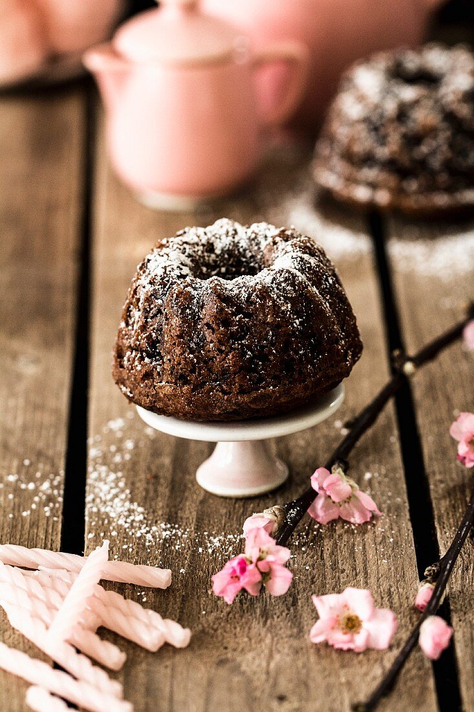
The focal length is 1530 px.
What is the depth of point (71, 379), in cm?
56.0
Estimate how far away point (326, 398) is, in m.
0.467
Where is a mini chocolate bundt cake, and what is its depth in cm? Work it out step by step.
Pixel: (235, 324)
Endpoints: (115, 345), (350, 307)
Size in pixels = √((350 − 115)² + (345 − 307)²) = 238 px
Physical size ≈ 7.0 cm
Depth = focal length × physical size ÷ size in pixels = 1530 × 7.0 ÷ 238 = 45.0 cm
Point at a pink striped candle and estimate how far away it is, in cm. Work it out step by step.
Pixel: (121, 606)
Endpoints: (38, 571), (188, 643)
Size in pixels = √((188 − 38)² + (643 − 571)²) = 166 px
Physical size ≈ 4.7 cm
Depth = focal length × physical size ÷ size in pixels = 1530 × 4.7 ÷ 166 = 43.3 cm
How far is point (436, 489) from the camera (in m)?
0.491
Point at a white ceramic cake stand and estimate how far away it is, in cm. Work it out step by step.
Pixel: (245, 446)
Endpoints: (155, 429), (341, 402)
Size in pixels = √((341 − 155)² + (429 − 402)²) = 188 px
Physical size ≈ 5.9 cm
Depth = focal length × physical size ÷ size in pixels = 1530 × 5.9 ÷ 188 = 48.0 cm
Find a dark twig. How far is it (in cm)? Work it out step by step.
Pixel: (370, 419)
Endpoints: (276, 539), (471, 304)
Size in pixels = √((471 − 276)² + (539 − 304)²) = 305 px
Physical size ≈ 10.1 cm
Depth = focal length × physical size ÷ size in pixels = 1530 × 10.1 ÷ 305 = 50.7 cm
